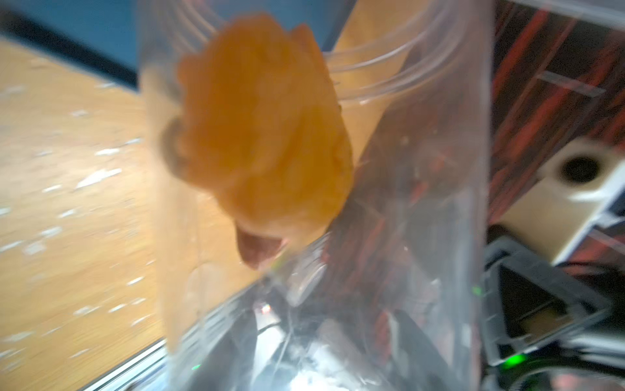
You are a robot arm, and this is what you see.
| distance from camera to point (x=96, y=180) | 14.7 centimetres |
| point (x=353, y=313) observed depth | 16.5 centimetres |
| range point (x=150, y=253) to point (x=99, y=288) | 4.2 centimetres |
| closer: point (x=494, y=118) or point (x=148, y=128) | Point (x=148, y=128) |
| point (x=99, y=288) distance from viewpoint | 18.9 centimetres |
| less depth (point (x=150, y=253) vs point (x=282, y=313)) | Point (x=282, y=313) |
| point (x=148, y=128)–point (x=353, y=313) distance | 19.5 centimetres |
